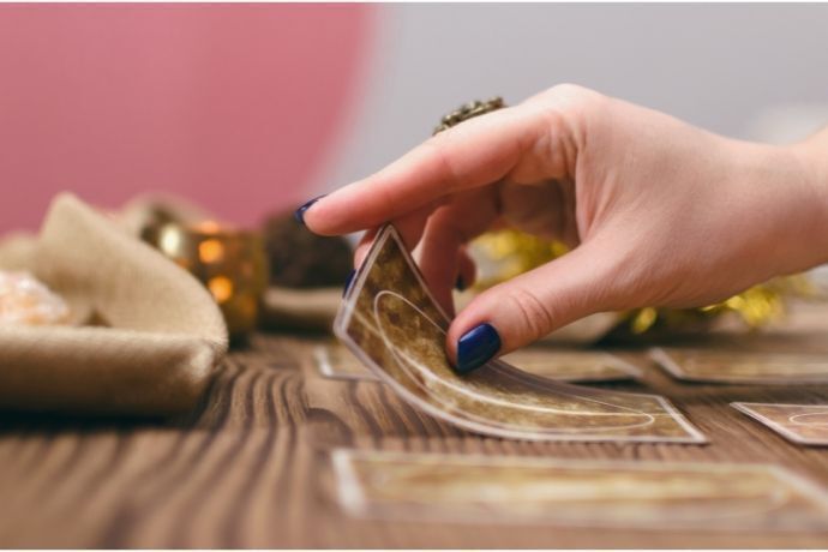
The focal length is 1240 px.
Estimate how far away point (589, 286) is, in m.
0.373
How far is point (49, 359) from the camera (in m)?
0.328
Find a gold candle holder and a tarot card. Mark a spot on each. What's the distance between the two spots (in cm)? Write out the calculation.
Gold candle holder: at (220, 265), depth ≈ 49.7 cm
Tarot card: at (492, 388), depth ≈ 36.7 cm
Gap across the image ≈ 10.7 cm
Depth gap = 49.7 - 36.7 = 13.0 cm
Straight-line distance = √(gap across the image² + depth gap²) = √(10.7² + 13.0²) = 16.8 cm
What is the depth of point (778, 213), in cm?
39.6
